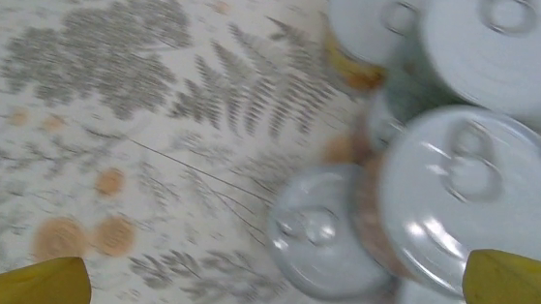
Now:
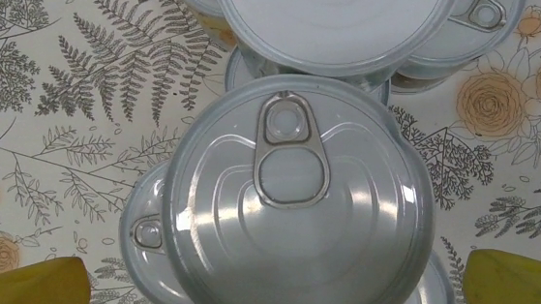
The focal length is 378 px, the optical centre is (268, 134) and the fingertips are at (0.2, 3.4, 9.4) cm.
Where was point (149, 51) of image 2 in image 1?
[274, 80]
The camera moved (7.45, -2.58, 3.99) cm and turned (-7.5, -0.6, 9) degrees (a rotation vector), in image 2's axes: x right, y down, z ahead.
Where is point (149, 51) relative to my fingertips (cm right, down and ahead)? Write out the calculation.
Match in image 1: (274, 80)
Lens distortion: small
Corrected for the turn = (274, 80) rotated by (7.5, 0.6, -9) degrees = (265, 28)
Disparity in x = 265 - 149 = 116 px
Pixels from centre = 265 - 268 = -3 px
Depth = (focal length × move right - pixels from centre × move ahead) / disparity = (378 × 7.45 - (-3) × 3.99) / 116 = (2816.1 - (-11.97)) / 116 = 2828.07 / 116 = 24.4 cm
Right of the camera = (x - centre x) × depth / focal length = (149 - 268) × 24.4 / 378 = -7.7 cm
Down from the camera = (y - centre y) × depth / focal length = (51 - 134) × 24.4 / 378 = -5.4 cm
Offset = (right, down, depth) - fingertips = (-7.7, -5.4, 24.4) - (0.2, 3.4, 9.4) = (-7.9, -8.8, 15.0) cm
Would closing now pinch that exact spot? no
